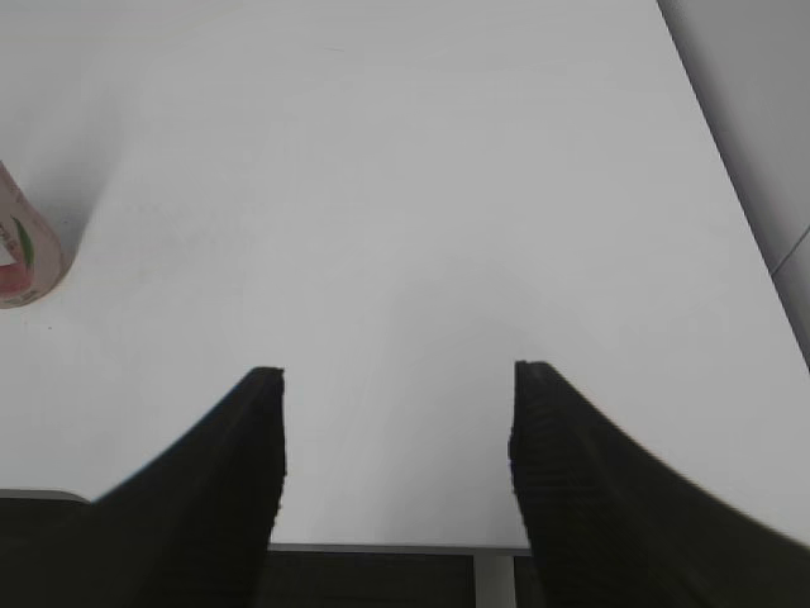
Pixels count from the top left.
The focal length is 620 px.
Which side of the fingers is the bottle at (32, 259) on, and how far over?
Approximately 22.6cm to the left.
Give me the range from the camera to the bottle at (32, 259).
I'd estimate 39.1cm.
